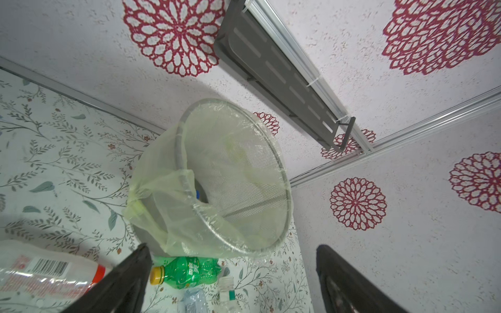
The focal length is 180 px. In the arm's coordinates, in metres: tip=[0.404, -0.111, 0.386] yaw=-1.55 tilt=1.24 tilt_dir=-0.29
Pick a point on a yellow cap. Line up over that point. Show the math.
Yellow cap: at (157, 274)
Spot straight below the gripper: (101, 284)
Offset right in the picture ≈ 0.083 m
Offset up in the picture ≈ 0.017 m
Picture right, in the arm's axes = (cos(yaw), sin(yaw)) = (cos(-1.55), sin(-1.55)) = (0.021, -1.000)
Picture up, in the arm's axes = (-sin(yaw), cos(yaw)) = (1.000, 0.021)
Move = offset right · picture right + offset up · picture up = 0.083 · (0.021, -1.000) + 0.017 · (1.000, 0.021) = (0.019, -0.083) m
Target = tip + move = (0.404, -0.111) + (0.019, -0.083) = (0.423, -0.194) m
Length of the move = √(0.019² + (-0.083)²) = 0.085 m
Lined up to begin with (within 0.02 m)? 0.085 ≥ 0.02, so no
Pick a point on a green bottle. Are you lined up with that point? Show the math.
Green bottle: at (188, 272)
Spot straight below the gripper: (101, 284)
Offset right in the picture ≈ 0.144 m
Offset up in the picture ≈ 0.024 m
Picture right, in the arm's axes = (cos(yaw), sin(yaw)) = (cos(-1.55), sin(-1.55)) = (0.021, -1.000)
Picture up, in the arm's axes = (-sin(yaw), cos(yaw)) = (1.000, 0.021)
Move = offset right · picture right + offset up · picture up = 0.144 · (0.021, -1.000) + 0.024 · (1.000, 0.021) = (0.027, -0.143) m
Target = tip + move = (0.404, -0.111) + (0.027, -0.143) = (0.431, -0.254) m
Length of the move = √(0.027² + (-0.143)²) = 0.146 m
Lined up (within 0.02 m)? 0.146 ≥ 0.02, so no
